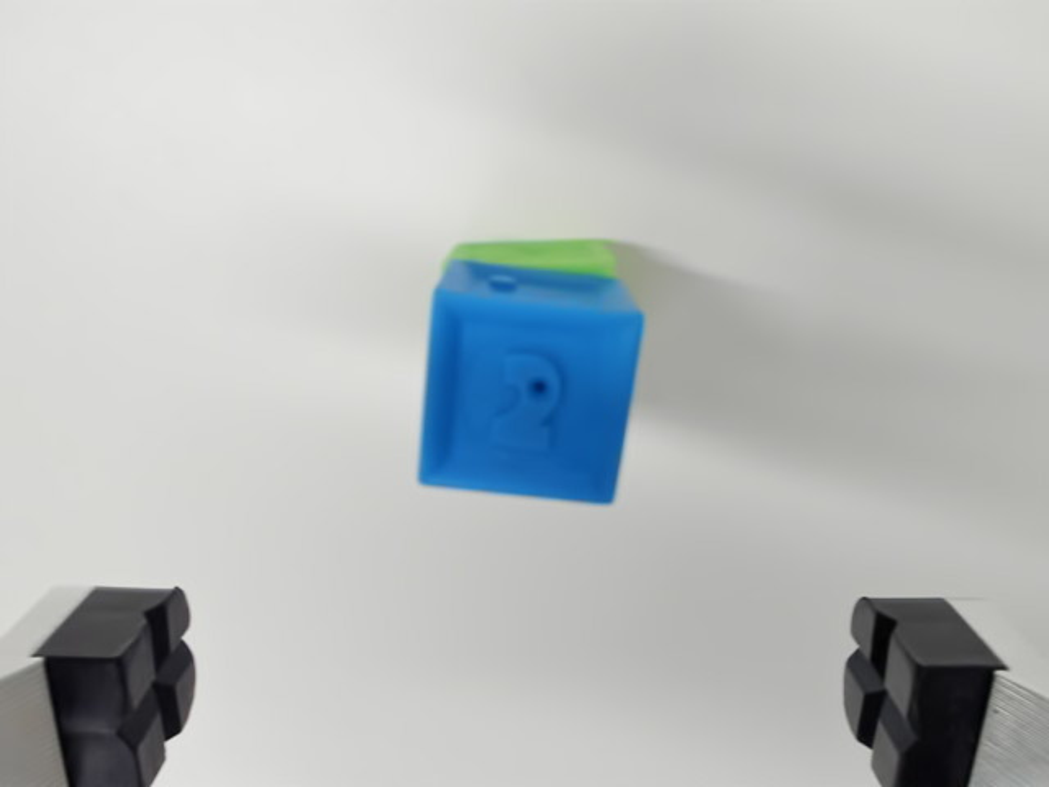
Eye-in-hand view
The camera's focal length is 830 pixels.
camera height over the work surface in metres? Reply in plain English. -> The lens's height over the work surface is 0.308 m.
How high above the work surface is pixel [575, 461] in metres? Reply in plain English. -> Measured up from the work surface, pixel [575, 461] is at 0.105 m.
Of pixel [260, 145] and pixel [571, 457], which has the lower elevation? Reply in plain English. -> Of pixel [260, 145] and pixel [571, 457], pixel [260, 145] is lower.
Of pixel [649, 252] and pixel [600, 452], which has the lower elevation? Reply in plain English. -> The one that's lower is pixel [649, 252].
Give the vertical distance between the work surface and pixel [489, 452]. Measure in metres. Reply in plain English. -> Relative to the work surface, the height of pixel [489, 452] is 0.105 m.
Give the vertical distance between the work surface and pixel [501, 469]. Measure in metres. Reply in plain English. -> Relative to the work surface, the height of pixel [501, 469] is 0.105 m.
